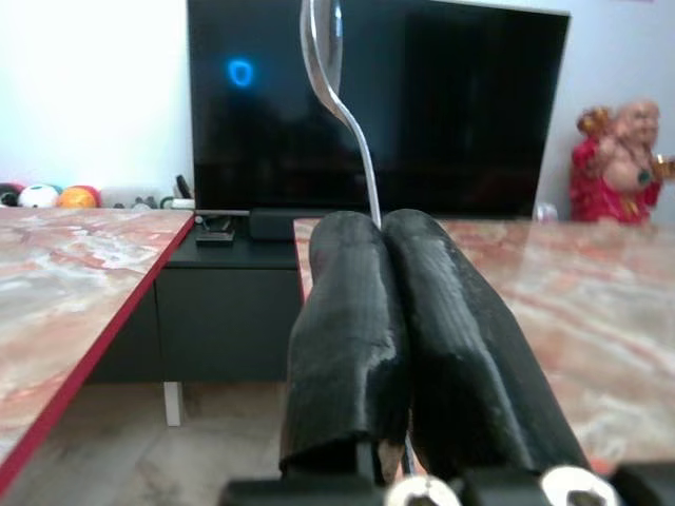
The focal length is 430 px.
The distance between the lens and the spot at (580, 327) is 40.7 centimetres.
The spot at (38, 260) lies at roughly 49.1 centimetres from the camera.
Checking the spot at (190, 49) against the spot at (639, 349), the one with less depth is the spot at (639, 349).
